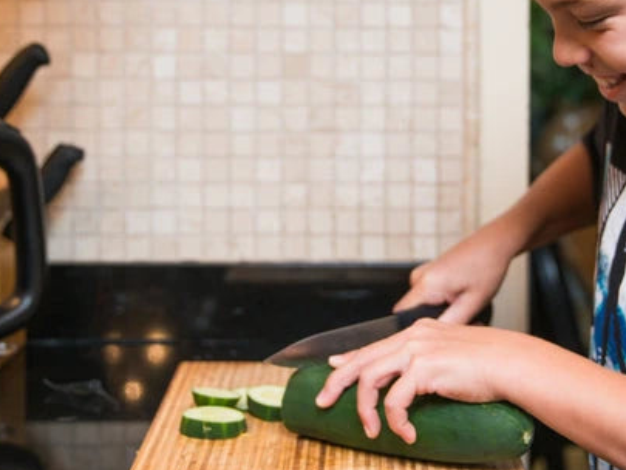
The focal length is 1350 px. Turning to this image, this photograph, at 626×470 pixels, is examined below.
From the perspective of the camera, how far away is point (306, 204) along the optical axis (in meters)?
1.58

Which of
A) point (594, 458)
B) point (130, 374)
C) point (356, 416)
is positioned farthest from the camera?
point (130, 374)

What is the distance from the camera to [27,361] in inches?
60.4

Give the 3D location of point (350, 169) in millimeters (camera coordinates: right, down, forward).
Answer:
(43, -76, 1568)

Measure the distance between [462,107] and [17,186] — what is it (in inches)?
19.9

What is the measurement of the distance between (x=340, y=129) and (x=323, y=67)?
0.24 ft

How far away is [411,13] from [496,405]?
0.66 metres

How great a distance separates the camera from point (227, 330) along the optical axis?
5.18 ft

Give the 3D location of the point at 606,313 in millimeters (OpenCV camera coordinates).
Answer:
(250, 67, 1141)

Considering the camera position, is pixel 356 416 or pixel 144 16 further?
pixel 144 16

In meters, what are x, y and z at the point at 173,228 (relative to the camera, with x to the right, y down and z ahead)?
(-0.16, -0.01, 1.59)

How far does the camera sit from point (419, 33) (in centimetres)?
154

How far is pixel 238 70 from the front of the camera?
5.12 feet

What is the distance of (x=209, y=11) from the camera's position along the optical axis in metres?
1.55

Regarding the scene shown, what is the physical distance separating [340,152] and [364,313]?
7.4 inches

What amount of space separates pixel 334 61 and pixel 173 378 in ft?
1.41

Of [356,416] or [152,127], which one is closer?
[356,416]

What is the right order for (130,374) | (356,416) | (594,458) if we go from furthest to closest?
(130,374)
(594,458)
(356,416)

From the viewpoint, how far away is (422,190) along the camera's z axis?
1.56 metres

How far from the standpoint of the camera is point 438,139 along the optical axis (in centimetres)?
155

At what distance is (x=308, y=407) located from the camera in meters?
1.07

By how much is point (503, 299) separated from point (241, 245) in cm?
31
